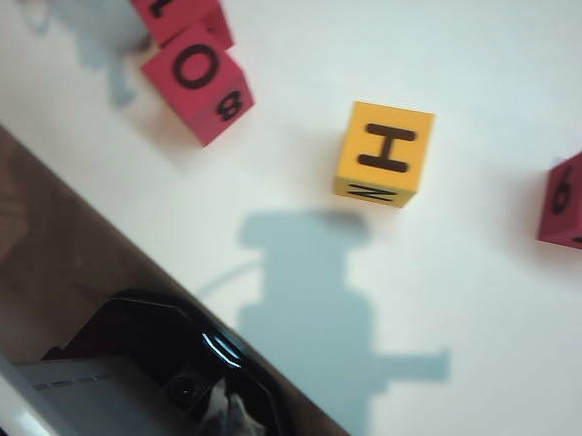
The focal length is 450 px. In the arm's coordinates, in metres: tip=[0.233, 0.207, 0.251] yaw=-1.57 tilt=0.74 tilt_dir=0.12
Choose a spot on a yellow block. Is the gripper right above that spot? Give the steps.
Yellow block: pixel (384, 153)
Where the gripper would land: (293, 348)
Gap right in the image: about 0.057 m
Gap up in the image: about 0.120 m
Image right, in the arm's axes = (cos(yaw), sin(yaw)) = (cos(-1.57), sin(-1.57)) = (0.001, -1.000)
Image up, in the arm's axes = (-sin(yaw), cos(yaw)) = (1.000, 0.001)
Move = gap right * image right + gap up * image up = 0.057 * (0.001, -1.000) + 0.120 * (1.000, 0.001) = (0.120, -0.057) m
Goal = tip + move = (0.233, 0.207) + (0.120, -0.057) = (0.353, 0.150) m
Distance to move = sqrt(0.120^2 + (-0.057)^2) = 0.133 m
Lined up (within 0.02 m)? 0.133 >= 0.02, so no
